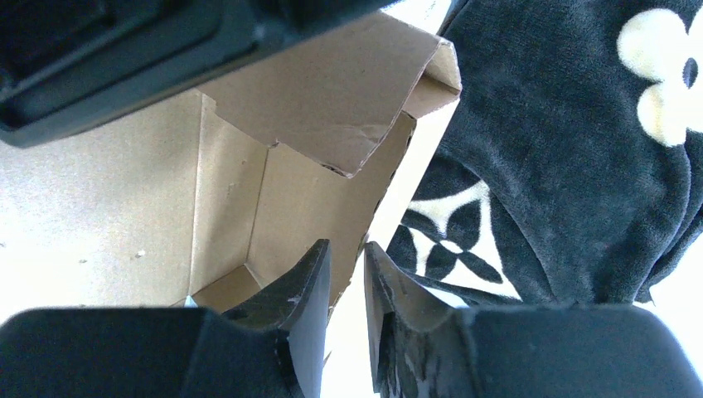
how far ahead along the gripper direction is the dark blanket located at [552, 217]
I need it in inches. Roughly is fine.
About 4 inches, forward only.

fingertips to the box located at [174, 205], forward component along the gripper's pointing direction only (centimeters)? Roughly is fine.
About 4 centimeters along the axis.

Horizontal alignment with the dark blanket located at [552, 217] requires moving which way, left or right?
Easy: right.

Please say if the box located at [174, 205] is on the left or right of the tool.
Left, as far as I can tell.

